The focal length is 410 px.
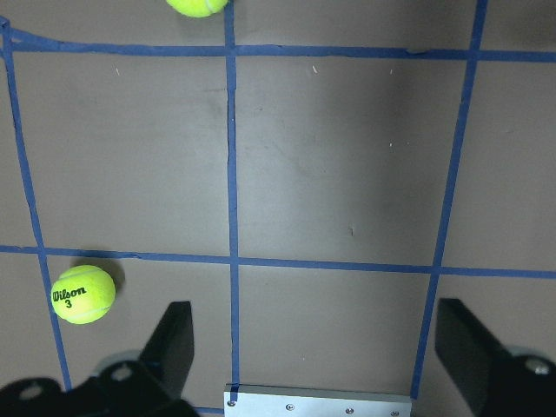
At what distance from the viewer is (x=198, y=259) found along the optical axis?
48.8 centimetres

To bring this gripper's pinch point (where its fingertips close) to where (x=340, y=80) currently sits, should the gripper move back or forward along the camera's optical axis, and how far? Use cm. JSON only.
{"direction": "forward", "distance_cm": 24.9}

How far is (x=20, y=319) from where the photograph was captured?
1.749ft

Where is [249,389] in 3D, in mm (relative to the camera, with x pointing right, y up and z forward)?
(-48, -247, 549)

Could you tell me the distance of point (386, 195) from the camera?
0.448m

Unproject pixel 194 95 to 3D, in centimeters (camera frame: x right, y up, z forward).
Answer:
(-9.4, 11.6, 42.1)

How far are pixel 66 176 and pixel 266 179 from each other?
227mm

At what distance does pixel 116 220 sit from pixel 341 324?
30.0cm

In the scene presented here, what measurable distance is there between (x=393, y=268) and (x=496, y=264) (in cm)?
11.8

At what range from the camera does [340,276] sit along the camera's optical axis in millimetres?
486

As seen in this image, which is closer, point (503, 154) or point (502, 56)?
point (502, 56)

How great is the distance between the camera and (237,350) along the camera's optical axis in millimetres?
531

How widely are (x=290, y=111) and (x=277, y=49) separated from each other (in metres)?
0.061

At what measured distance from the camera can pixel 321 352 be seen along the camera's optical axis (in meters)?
0.525

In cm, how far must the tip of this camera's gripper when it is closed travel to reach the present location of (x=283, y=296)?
34.8

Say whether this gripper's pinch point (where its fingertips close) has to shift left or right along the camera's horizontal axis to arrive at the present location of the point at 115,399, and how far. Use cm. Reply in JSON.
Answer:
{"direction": "left", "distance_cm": 4.8}

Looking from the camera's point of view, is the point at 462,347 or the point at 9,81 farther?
the point at 9,81

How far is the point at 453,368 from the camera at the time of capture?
0.130m

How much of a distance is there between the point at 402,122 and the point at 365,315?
0.237m

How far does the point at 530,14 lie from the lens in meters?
0.379

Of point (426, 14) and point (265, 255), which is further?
point (265, 255)

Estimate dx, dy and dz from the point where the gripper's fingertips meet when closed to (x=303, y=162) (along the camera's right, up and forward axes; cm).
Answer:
(0.8, 8.6, 28.1)

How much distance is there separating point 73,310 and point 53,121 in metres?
0.208

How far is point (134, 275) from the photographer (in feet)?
1.641

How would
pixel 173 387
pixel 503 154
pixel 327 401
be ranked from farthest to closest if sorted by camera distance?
pixel 327 401
pixel 503 154
pixel 173 387

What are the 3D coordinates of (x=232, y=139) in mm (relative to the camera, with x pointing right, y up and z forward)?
(-56, 72, 435)

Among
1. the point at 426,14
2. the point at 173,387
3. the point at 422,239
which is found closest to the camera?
the point at 173,387
